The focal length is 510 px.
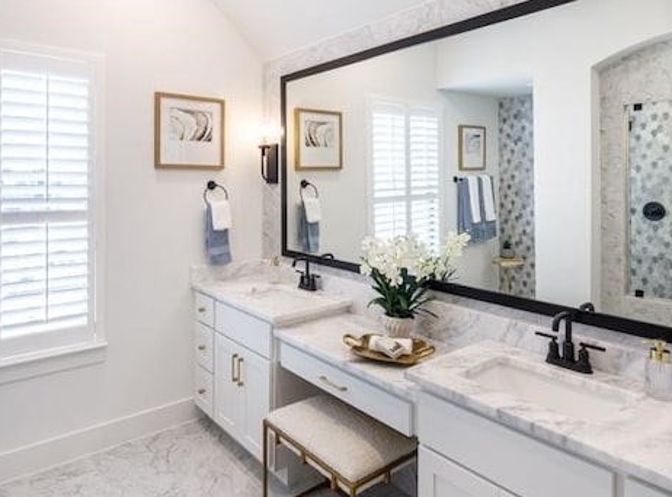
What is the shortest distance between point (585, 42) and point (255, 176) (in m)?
2.03

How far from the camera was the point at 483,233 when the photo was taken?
2055 mm

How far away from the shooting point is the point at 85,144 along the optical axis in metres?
2.58

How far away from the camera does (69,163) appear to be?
2.53 metres

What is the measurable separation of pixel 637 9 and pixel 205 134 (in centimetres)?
217

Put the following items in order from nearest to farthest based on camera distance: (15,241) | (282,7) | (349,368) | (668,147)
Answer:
(668,147)
(349,368)
(15,241)
(282,7)

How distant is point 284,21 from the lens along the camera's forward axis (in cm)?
289

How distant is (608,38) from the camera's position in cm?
170

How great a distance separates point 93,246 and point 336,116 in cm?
145

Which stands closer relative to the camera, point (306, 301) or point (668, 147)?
point (668, 147)

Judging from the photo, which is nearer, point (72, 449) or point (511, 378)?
point (511, 378)

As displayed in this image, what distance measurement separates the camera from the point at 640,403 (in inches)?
57.8

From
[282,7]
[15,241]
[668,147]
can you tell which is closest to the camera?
[668,147]

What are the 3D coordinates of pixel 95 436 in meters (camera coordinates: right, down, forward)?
(-1.33, 1.04, 2.67)

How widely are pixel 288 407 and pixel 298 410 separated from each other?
6cm

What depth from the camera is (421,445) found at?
5.22 ft

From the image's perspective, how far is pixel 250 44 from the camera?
3.24m

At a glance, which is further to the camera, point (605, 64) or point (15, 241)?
point (15, 241)

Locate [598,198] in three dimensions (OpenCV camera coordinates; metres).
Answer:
(0.83, -0.15, 1.72)

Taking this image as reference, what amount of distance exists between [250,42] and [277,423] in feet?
7.60

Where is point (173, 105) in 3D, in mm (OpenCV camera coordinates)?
(-926, -808, 2919)

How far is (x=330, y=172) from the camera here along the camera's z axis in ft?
9.24

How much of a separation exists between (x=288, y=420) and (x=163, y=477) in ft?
2.97
